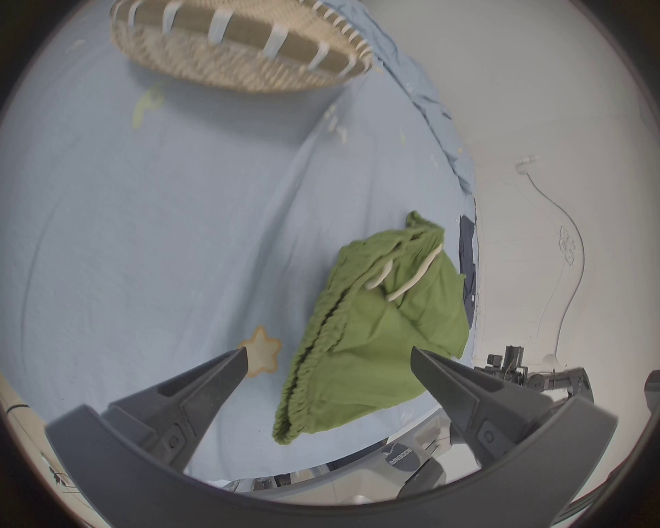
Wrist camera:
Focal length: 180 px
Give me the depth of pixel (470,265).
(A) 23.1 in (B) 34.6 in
(A)
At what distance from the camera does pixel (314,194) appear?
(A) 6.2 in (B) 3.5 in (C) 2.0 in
(A)
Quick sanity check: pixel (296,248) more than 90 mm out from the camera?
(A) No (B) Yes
(B)
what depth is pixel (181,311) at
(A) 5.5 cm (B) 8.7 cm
(B)
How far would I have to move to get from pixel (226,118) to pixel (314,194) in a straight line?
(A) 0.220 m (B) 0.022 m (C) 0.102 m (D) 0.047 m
(C)
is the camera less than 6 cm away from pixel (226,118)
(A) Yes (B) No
(B)
